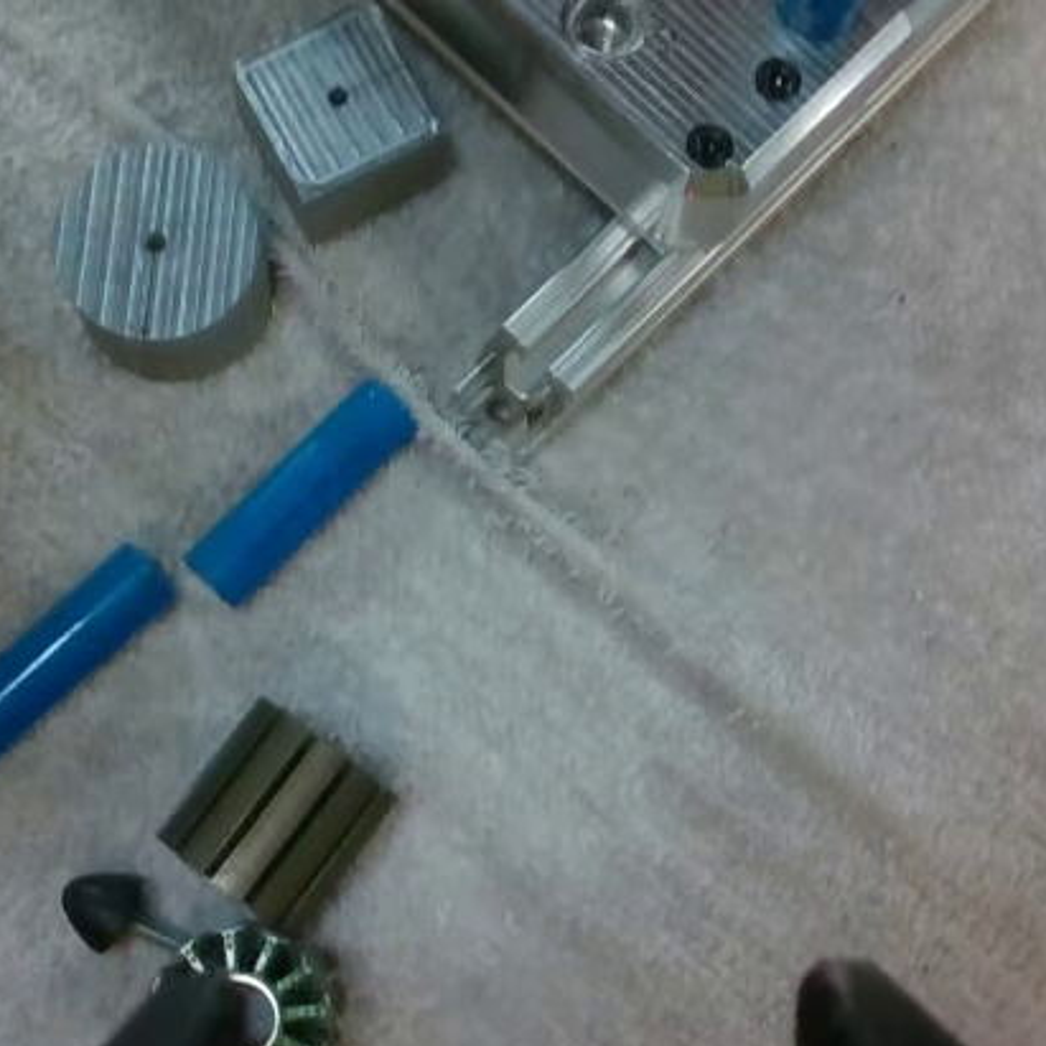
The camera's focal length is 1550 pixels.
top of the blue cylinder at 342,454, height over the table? 1.6 cm
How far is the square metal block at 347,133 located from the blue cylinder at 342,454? 7.6 cm
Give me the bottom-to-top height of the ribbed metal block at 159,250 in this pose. 2.8 cm
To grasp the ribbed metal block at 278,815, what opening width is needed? 3.8 cm
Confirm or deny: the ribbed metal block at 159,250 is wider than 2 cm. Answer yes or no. yes
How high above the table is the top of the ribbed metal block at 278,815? 3.7 cm
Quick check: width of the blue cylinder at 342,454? 1.7 cm
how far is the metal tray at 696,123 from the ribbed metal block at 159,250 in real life 12.7 cm
